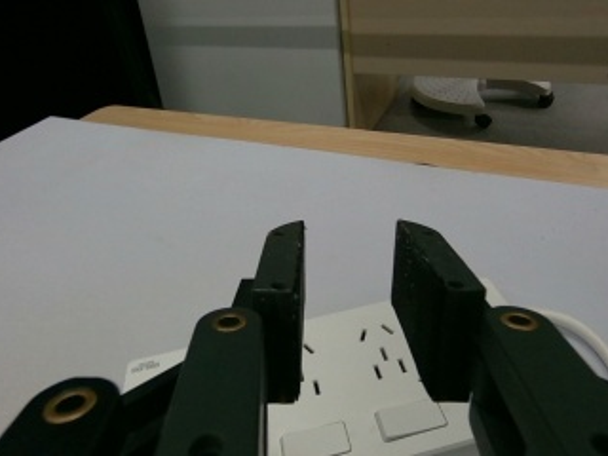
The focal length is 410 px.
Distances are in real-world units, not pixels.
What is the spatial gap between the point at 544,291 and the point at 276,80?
139.9 cm

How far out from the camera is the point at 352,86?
4.837 feet

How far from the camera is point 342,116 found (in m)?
1.505

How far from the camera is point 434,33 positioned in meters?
1.272

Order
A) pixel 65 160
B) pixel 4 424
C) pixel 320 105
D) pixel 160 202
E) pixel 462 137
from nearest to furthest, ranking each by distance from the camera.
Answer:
pixel 4 424, pixel 160 202, pixel 65 160, pixel 320 105, pixel 462 137

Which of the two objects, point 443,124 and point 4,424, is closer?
point 4,424

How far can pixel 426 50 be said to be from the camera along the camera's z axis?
4.303ft

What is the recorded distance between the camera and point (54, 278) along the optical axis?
1.081 feet

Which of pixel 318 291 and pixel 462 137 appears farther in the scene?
pixel 462 137

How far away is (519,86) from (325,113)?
973 mm

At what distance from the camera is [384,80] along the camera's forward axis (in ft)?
5.801

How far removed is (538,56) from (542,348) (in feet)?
4.646

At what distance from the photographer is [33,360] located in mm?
268

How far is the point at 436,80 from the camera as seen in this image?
1.837m

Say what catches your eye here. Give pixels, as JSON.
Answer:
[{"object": "white cord", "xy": [580, 333]}]

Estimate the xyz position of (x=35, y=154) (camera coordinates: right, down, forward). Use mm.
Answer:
(-338, -92, 526)

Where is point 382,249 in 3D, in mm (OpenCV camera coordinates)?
(59, 16, 307)

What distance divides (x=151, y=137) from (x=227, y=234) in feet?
0.812
